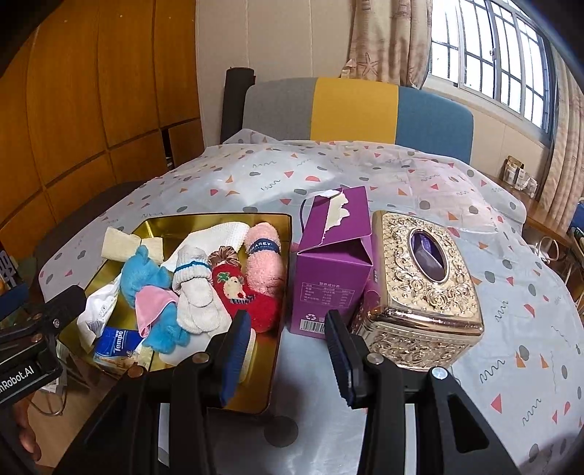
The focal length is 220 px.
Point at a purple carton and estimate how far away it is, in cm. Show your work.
Pixel: (333, 258)
Edge pixels: (296, 258), (372, 265)
Size in the image = √((372 − 296)² + (265 − 258)²) = 76 px
Actual size ≈ 5.8 cm
Distance = focal length × actual size / size in the image = 220 × 5.8 / 76 = 16.8 cm
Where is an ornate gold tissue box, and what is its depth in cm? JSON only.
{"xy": [418, 315], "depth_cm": 14.3}
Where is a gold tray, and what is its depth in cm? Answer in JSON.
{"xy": [252, 395], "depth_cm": 18.0}
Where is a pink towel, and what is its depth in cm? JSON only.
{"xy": [153, 299], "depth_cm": 21.4}
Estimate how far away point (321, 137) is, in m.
0.894
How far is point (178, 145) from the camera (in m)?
1.183
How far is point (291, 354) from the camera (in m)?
0.220
